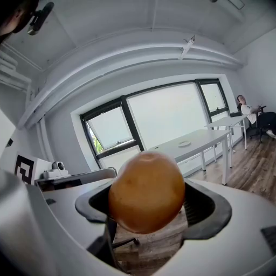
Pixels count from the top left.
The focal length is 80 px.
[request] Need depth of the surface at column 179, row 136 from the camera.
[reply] 1508 mm
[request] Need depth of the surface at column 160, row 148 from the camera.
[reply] 977 mm
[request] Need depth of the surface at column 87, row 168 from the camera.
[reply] 1224 mm
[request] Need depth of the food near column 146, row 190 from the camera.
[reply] 61 mm
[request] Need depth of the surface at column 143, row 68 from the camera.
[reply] 1070 mm
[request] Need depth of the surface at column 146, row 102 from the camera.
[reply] 1461 mm
